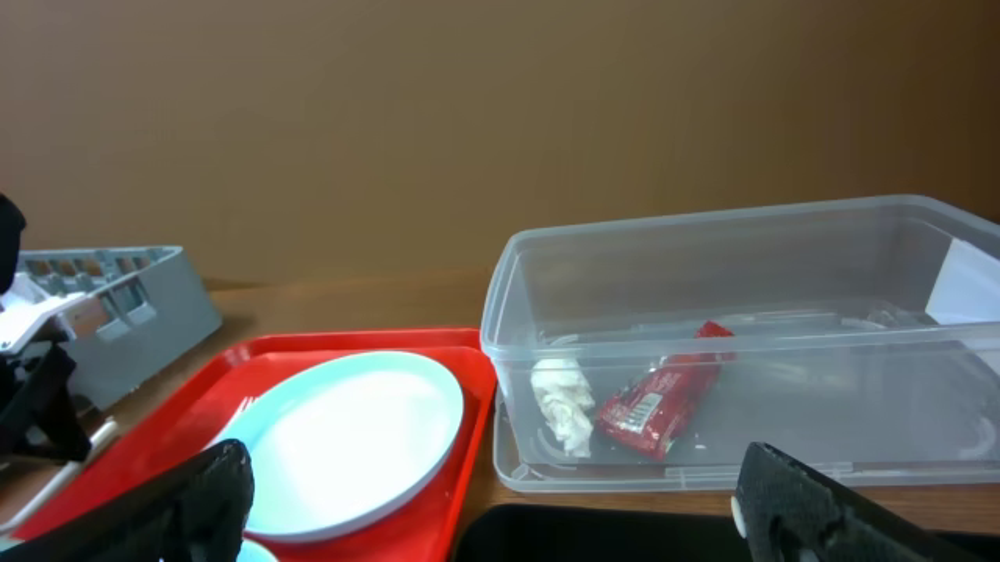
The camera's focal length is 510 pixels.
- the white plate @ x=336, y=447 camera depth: 37 cm
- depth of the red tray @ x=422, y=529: 30 cm
